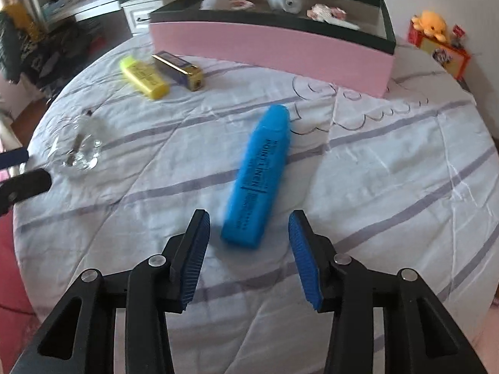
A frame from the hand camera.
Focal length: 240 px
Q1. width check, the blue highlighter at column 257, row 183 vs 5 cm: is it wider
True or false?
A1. False

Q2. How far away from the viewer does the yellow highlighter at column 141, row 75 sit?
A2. I'd say 21.4 cm.

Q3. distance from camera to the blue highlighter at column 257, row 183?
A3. The depth is 12.5 cm.

